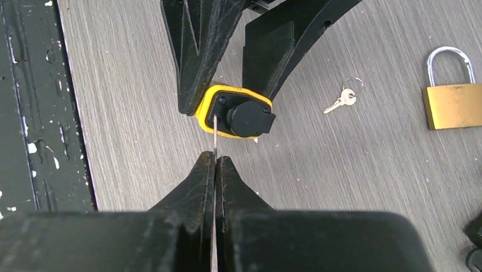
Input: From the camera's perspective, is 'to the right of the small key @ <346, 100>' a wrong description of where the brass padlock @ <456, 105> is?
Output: No.
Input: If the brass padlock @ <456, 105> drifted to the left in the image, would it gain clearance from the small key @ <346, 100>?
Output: No.
